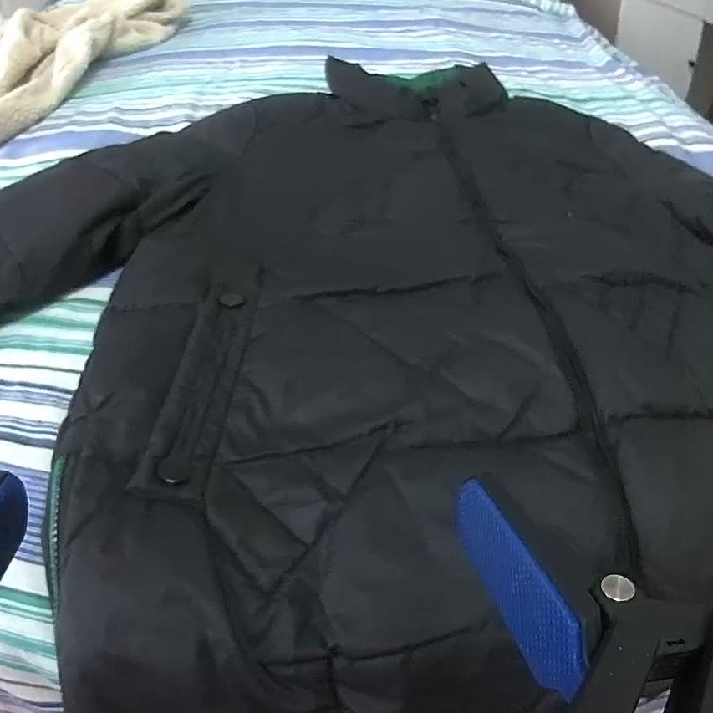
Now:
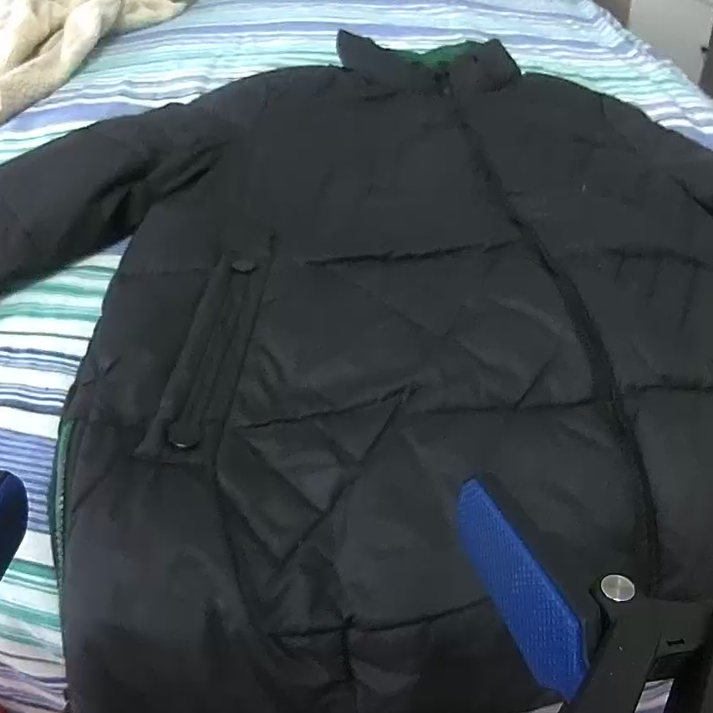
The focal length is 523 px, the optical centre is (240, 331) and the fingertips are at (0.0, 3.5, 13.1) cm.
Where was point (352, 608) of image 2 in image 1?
[336, 637]
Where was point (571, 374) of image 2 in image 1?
[553, 406]
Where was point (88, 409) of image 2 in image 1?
[80, 444]
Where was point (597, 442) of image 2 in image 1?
[578, 473]
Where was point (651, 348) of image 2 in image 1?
[634, 376]
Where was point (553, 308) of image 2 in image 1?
[538, 340]
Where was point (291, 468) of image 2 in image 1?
[277, 503]
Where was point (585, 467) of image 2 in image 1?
[566, 498]
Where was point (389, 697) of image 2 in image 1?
out of view
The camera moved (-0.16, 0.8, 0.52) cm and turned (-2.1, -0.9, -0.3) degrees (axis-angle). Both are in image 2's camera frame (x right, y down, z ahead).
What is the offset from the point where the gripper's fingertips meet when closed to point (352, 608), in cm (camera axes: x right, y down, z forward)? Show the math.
In image 1: (336, 637)
Lens distortion: too large to triangulate
Estimated depth ≈ 15.4 cm
Right of the camera ≈ 3.7 cm
Down from the camera ≈ 9.2 cm
From the fingertips = (right, down, depth) - fingertips = (3.7, 9.2, 15.4) - (0.0, 3.5, 13.1) = (3.7, 5.7, 2.3) cm
Between the fingers? no
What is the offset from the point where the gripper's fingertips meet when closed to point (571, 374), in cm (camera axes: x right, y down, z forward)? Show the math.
In image 1: (553, 406)
Lens distortion: too large to triangulate
Estimated depth ≈ 19.9 cm
Right of the camera ≈ 14.8 cm
Down from the camera ≈ 1.9 cm
From the fingertips = (right, down, depth) - fingertips = (14.8, 1.9, 19.9) - (0.0, 3.5, 13.1) = (14.8, -1.6, 6.8) cm
Between the fingers? no
